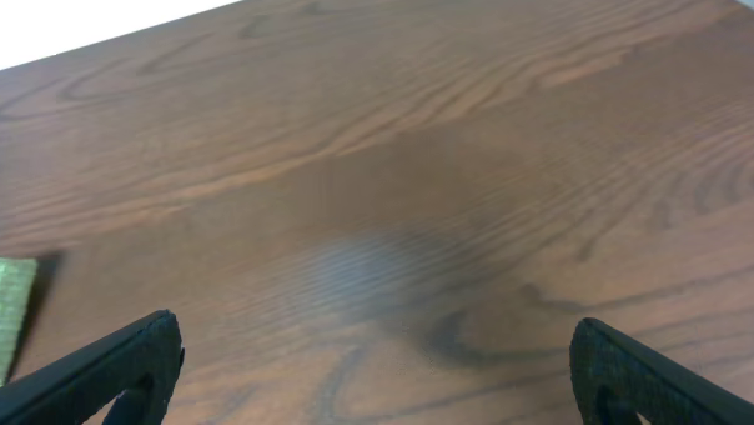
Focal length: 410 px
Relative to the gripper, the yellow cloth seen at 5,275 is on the left.
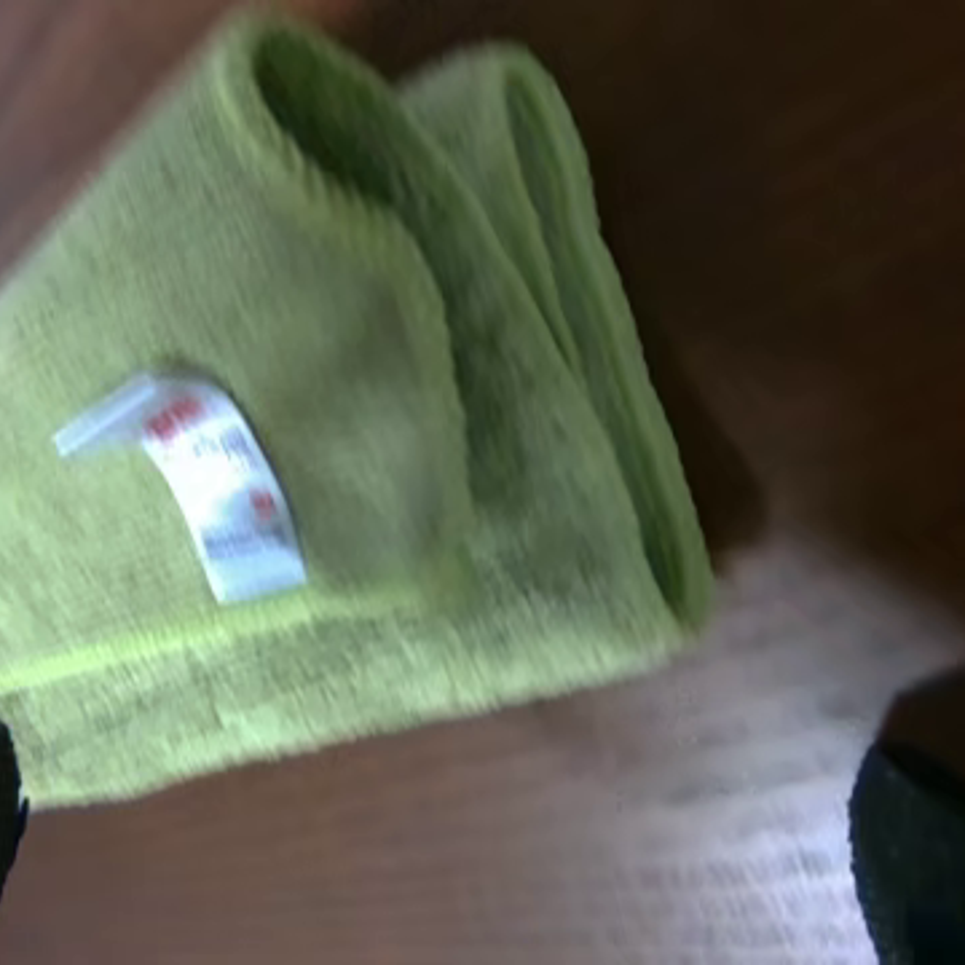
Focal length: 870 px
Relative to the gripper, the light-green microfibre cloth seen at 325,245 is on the left.
